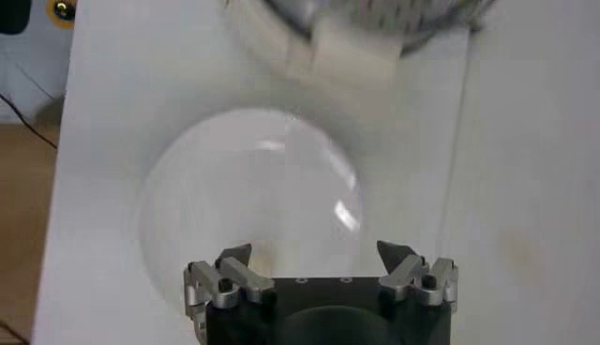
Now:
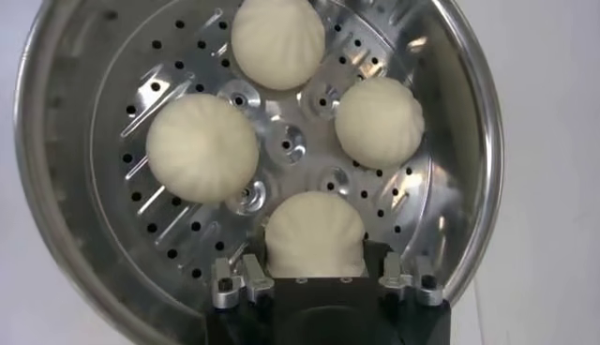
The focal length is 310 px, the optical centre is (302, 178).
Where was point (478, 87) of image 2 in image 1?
out of view
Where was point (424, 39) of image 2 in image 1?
out of view
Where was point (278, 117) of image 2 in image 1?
out of view
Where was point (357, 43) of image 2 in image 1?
out of view
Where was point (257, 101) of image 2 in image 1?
out of view
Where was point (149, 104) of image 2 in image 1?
out of view
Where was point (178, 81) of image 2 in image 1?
out of view
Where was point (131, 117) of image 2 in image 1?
out of view
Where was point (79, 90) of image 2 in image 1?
out of view
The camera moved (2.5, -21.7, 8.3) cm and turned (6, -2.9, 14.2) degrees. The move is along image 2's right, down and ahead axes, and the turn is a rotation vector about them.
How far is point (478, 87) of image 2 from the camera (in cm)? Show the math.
In image 1: out of view, so can't triangulate
Depth by eye ≈ 22.6 cm
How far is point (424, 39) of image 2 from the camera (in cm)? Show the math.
In image 1: out of view, so can't triangulate
Depth by eye ≈ 24.9 cm
